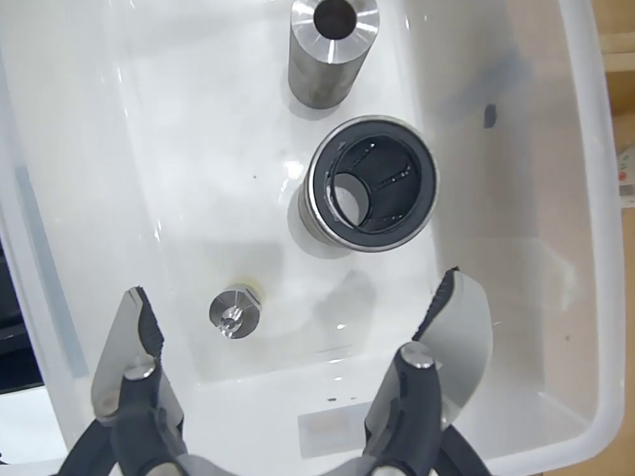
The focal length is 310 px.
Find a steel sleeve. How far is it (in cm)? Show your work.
Location: (333, 47)
Endpoints: (289, 39), (372, 43)
Size in pixels = √((372 - 289)² + (43 - 39)²) = 83 px
Actual size ≈ 3.5 cm
Depth = focal length · actual size / size in pixels = 310 · 3.5 / 83 = 13.1 cm
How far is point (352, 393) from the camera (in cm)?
20.4
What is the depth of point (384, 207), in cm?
15.7
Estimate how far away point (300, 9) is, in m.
0.124
